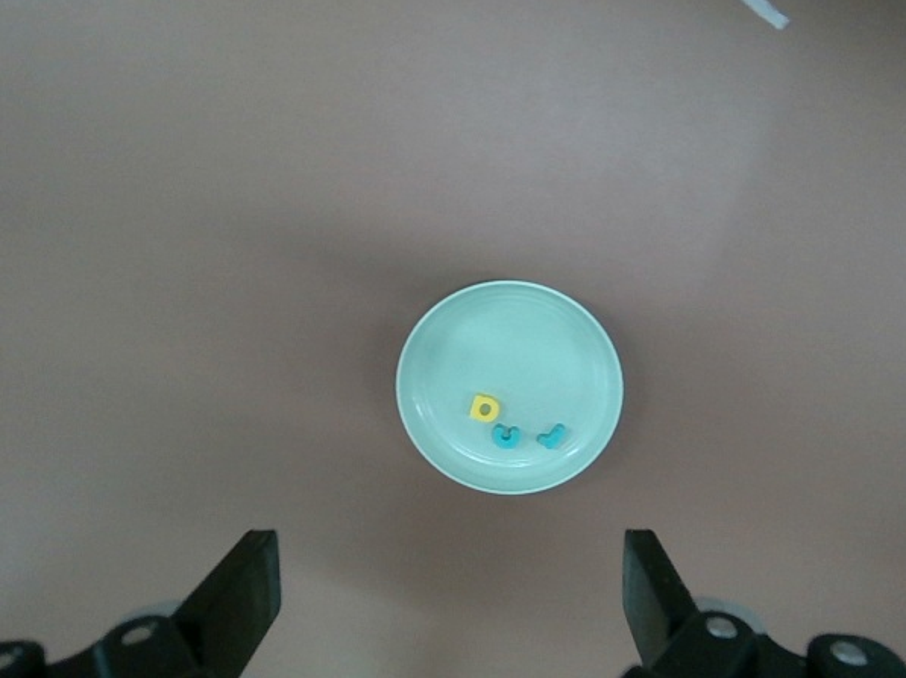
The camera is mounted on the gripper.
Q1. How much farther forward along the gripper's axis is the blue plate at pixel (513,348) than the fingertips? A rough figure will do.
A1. About 37 centimetres.

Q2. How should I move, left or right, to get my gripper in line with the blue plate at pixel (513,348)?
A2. Right.

